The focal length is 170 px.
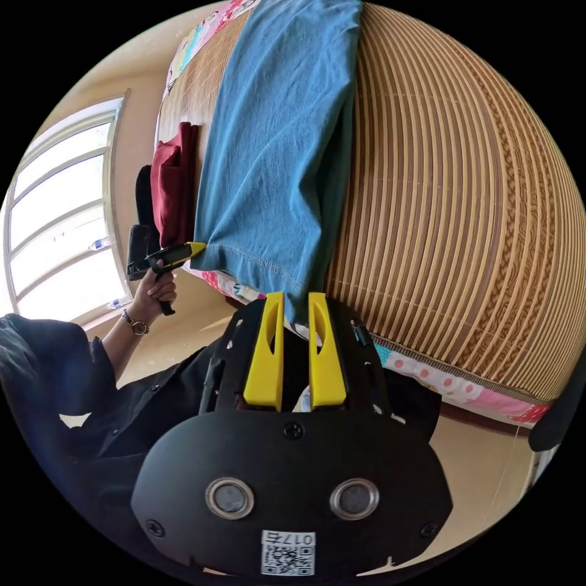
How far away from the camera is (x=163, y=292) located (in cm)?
30.0

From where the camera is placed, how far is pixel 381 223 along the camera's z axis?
4.35 inches
